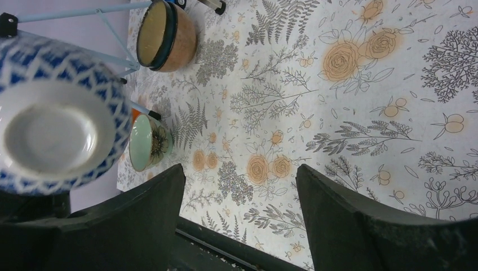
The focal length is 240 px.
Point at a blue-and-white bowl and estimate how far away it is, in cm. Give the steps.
Position in the image: (65, 107)
Opposite edges: (65, 43), (65, 191)
Span in pixels = 191 - 43 = 148 px
True span: about 10.3 cm
Depth = focal length * true span / span in pixels = 240 * 10.3 / 148 = 16.7 cm
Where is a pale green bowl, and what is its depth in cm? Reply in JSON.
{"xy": [150, 138], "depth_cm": 46.3}
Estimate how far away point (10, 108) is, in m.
0.141
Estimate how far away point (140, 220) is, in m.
0.084
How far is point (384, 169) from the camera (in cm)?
22.6
